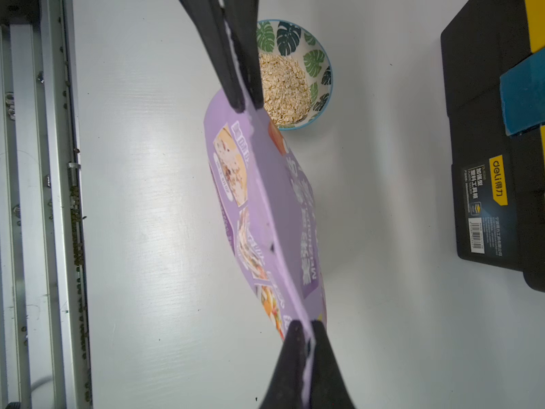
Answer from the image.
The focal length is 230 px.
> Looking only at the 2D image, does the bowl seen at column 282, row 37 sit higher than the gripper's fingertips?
Yes.
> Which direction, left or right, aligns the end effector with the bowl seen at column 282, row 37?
Left.
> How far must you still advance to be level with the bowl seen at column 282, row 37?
269 mm.
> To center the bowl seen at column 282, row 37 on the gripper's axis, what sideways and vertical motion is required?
Left 31 mm / up 129 mm.
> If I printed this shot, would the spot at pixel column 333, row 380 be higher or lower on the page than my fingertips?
Lower.
